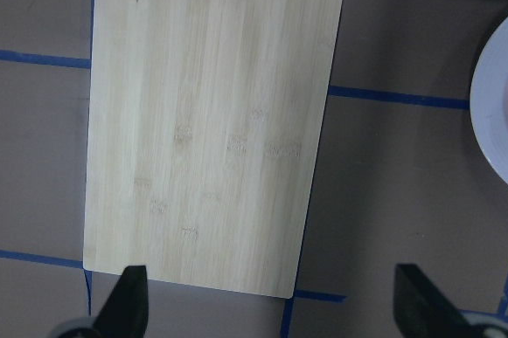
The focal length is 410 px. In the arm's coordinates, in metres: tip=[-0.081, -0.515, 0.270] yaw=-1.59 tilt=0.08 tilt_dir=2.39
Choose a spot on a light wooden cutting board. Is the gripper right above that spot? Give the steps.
Light wooden cutting board: at (207, 128)
Going straight down, the gripper lands at: (262, 141)
Offset right in the picture ≈ -0.057 m
Offset up in the picture ≈ 0.014 m
Picture right, in the arm's axes = (cos(yaw), sin(yaw)) = (cos(-1.59), sin(-1.59)) = (-0.019, -1.000)
Picture up, in the arm's axes = (-sin(yaw), cos(yaw)) = (1.000, -0.019)
Move = offset right × picture right + offset up × picture up = -0.057 × (-0.019, -1.000) + 0.014 × (1.000, -0.019) = (0.015, 0.057) m
Goal = tip + move = (-0.081, -0.515) + (0.015, 0.057) = (-0.066, -0.458) m
Length of the move = √(0.015² + 0.057²) = 0.059 m
Lined up (within 0.02 m)? 0.059 ≥ 0.02, so no
